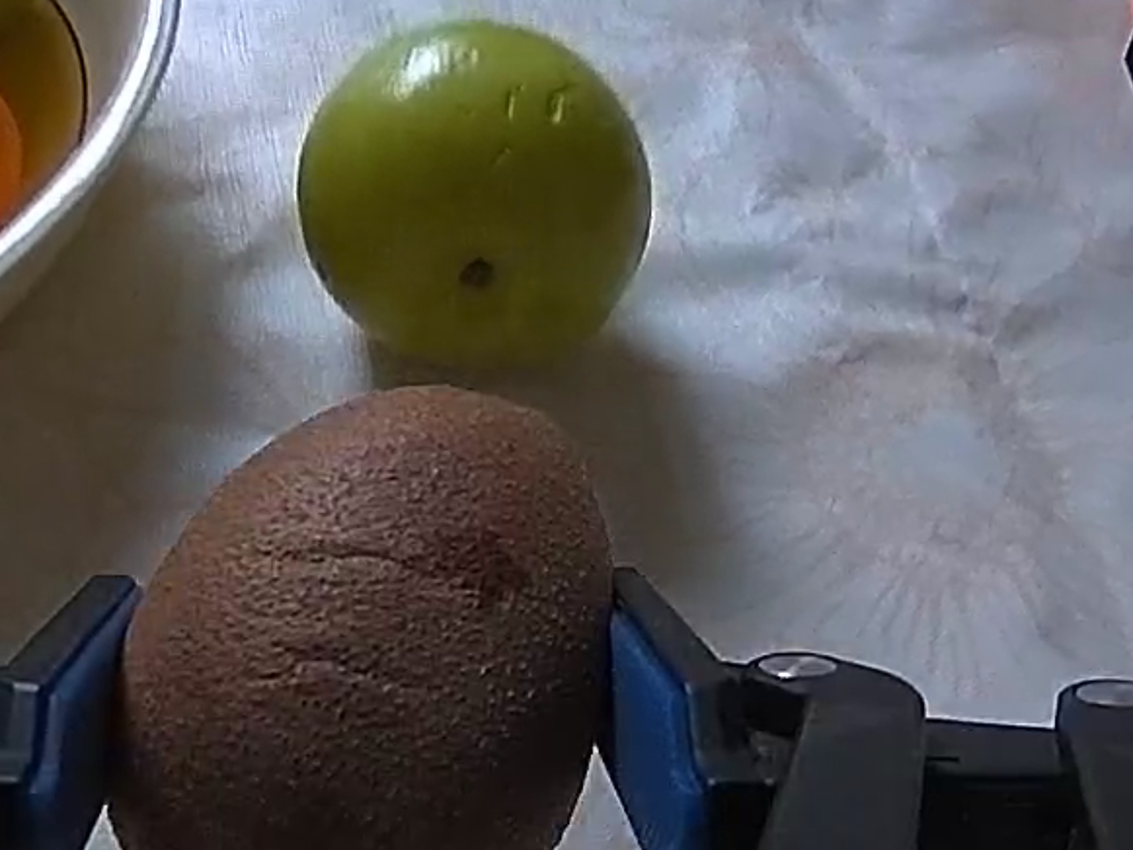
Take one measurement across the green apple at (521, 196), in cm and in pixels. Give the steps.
Actual size: about 5.3 cm
Edges: (295, 196), (652, 196)
Size in the image = 652 - 295 = 357 px
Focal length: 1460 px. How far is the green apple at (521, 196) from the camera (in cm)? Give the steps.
Depth = focal length * actual size / size in the image = 1460 * 5.3 / 357 = 21.7 cm
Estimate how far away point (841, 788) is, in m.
0.086
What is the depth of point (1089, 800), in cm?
8.3
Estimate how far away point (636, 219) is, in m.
0.217
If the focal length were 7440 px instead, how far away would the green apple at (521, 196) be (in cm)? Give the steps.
Depth = focal length * actual size / size in the image = 7440 * 5.3 / 357 = 110.5 cm
